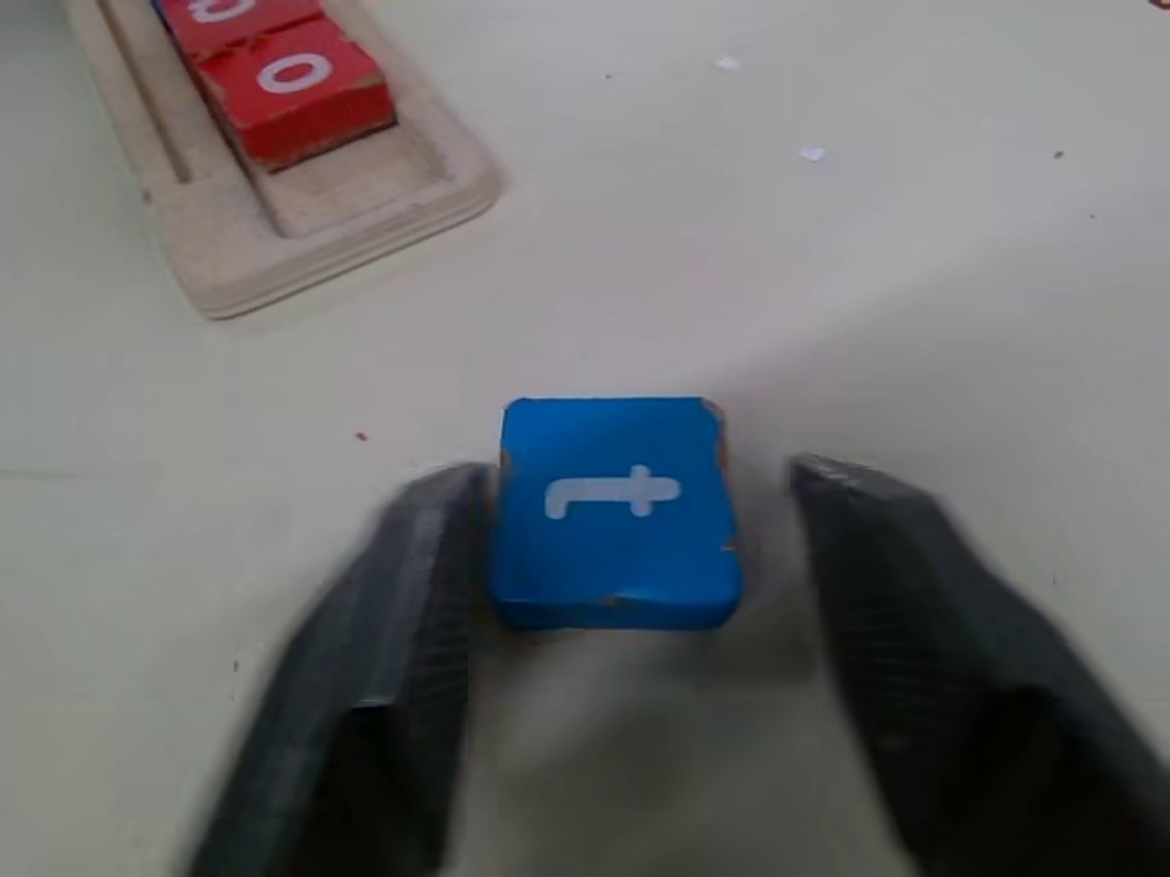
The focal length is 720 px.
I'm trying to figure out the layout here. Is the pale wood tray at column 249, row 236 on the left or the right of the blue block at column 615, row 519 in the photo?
left
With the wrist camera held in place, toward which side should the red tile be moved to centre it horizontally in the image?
right
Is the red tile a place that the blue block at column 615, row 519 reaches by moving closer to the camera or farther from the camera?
farther
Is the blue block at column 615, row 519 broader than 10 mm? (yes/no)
yes
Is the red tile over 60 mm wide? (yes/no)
no
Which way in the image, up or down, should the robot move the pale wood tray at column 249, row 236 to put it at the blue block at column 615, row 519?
down
